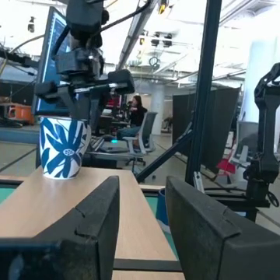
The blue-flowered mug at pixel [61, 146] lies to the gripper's left.
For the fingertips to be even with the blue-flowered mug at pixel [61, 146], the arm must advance 0.30 m.
